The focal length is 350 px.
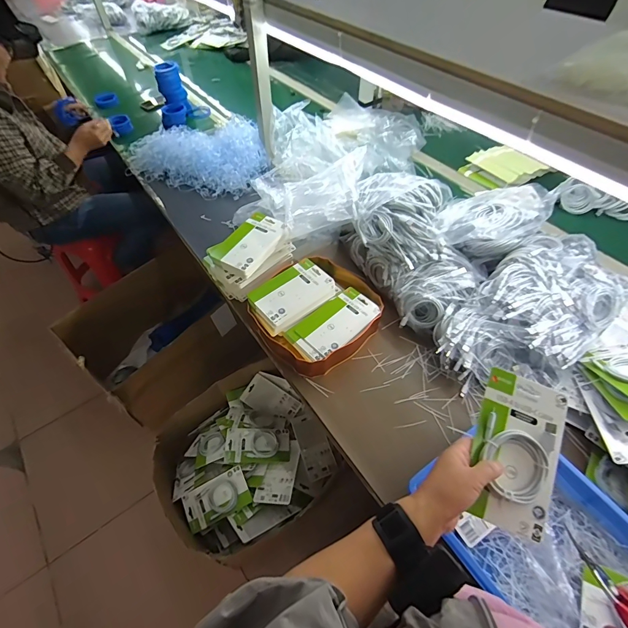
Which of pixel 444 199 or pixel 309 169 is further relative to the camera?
pixel 309 169

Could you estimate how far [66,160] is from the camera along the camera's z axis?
3.947 feet

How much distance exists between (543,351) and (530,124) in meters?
0.39

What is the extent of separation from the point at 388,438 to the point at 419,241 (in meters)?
0.42

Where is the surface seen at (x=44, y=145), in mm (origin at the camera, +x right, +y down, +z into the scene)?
(-982, -615, 1272)

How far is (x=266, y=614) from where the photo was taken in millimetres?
274

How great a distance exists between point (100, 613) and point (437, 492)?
1.37 m

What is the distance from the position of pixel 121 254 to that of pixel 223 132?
84.2 centimetres

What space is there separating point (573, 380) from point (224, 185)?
3.540 ft

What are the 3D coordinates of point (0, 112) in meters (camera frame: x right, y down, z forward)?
(-0.963, -0.620, 1.075)

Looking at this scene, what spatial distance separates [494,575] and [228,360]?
3.462ft

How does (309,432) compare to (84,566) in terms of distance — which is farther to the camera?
(84,566)

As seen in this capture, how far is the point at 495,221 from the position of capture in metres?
0.72

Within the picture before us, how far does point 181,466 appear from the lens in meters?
1.07

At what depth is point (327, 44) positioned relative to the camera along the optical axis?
81.0cm

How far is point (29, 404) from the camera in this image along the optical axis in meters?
1.75

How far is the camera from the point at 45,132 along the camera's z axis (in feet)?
4.22

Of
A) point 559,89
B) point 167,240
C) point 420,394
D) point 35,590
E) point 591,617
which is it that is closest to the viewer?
point 591,617

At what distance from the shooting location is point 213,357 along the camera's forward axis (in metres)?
1.33

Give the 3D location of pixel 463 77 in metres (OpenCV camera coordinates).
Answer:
(0.260, -0.409, 0.605)

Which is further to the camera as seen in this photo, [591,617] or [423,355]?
[423,355]

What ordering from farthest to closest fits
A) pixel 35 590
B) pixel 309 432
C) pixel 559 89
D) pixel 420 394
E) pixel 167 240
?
1. pixel 167 240
2. pixel 35 590
3. pixel 309 432
4. pixel 420 394
5. pixel 559 89

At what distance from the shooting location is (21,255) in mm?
1385
